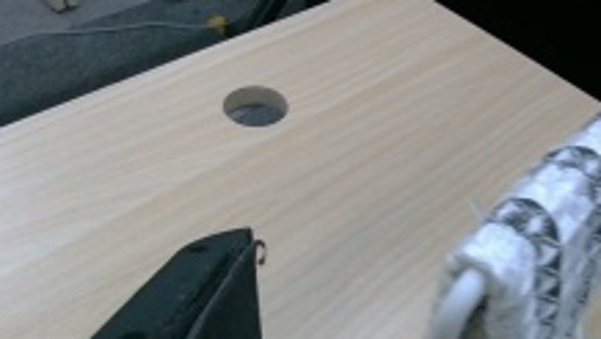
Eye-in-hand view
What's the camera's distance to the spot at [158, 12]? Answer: 171.8 cm from the camera.
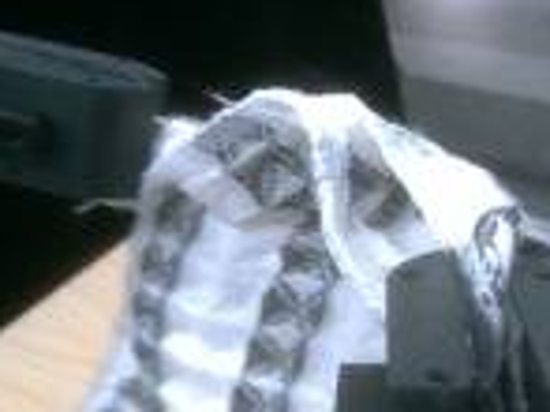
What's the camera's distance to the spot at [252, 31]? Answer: 154.5 cm from the camera.
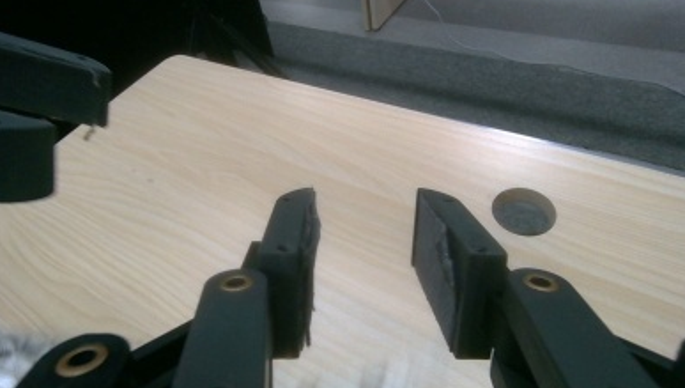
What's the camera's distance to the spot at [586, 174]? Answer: 34.0 cm from the camera.
